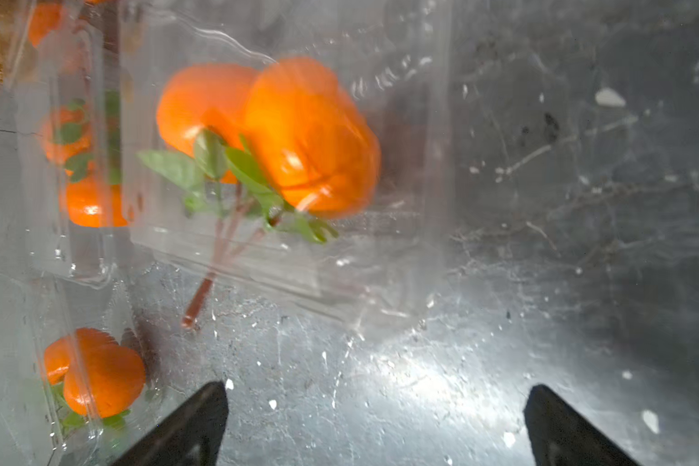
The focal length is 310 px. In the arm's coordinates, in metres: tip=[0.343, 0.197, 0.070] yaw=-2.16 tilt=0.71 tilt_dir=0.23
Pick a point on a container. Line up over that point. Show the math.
Container: at (384, 45)
Where the gripper would land: (447, 339)
Gap right in the image: about -0.032 m
Gap up in the image: about 0.135 m
Image right, in the arm's axes = (cos(yaw), sin(yaw)) = (cos(-2.16), sin(-2.16)) = (-0.556, -0.831)
Image up, in the arm's axes = (-sin(yaw), cos(yaw)) = (0.831, -0.556)
Move = gap right * image right + gap up * image up = -0.032 * (-0.556, -0.831) + 0.135 * (0.831, -0.556) = (0.130, -0.048) m
Goal = tip + move = (0.343, 0.197) + (0.130, -0.048) = (0.473, 0.149) m
Distance to move = sqrt(0.130^2 + (-0.048)^2) = 0.139 m
Lined up already (within 0.02 m)? 0.139 >= 0.02, so no
